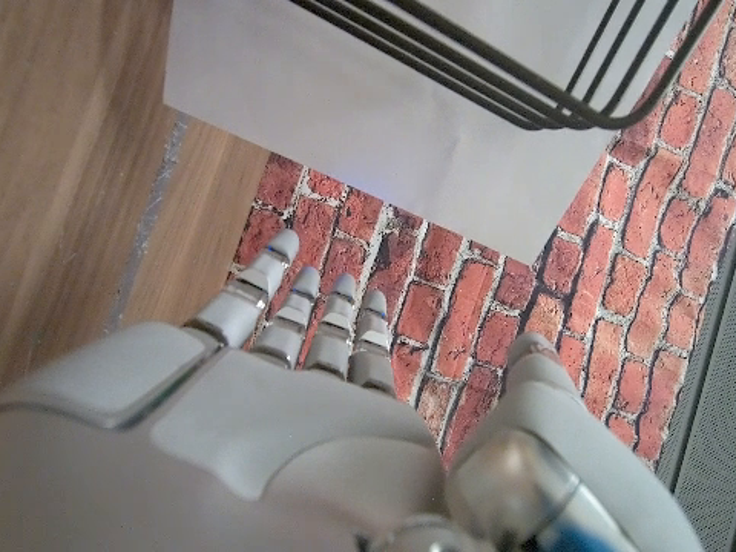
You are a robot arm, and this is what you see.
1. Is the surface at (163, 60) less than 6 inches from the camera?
No
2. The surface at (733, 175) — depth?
About 24.0 inches.
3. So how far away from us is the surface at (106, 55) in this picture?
Depth: 6.6 inches.
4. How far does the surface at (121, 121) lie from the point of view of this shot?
That's 7.6 inches.
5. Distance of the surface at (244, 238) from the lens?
About 19.9 inches.
